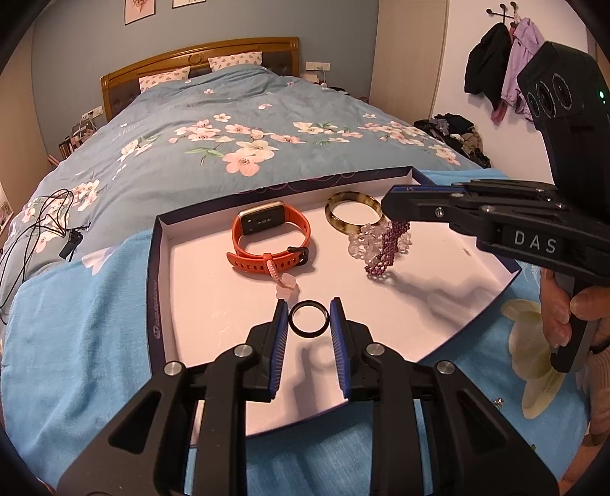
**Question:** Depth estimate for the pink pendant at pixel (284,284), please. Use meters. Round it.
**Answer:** Around 0.17 m.

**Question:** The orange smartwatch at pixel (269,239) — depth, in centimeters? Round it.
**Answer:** I'd estimate 21 cm.

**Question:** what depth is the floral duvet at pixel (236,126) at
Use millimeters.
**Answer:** 635 mm from the camera.

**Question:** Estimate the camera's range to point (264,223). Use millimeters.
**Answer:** Depth: 208 mm.

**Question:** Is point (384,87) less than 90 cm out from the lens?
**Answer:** no

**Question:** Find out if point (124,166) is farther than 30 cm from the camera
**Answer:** yes

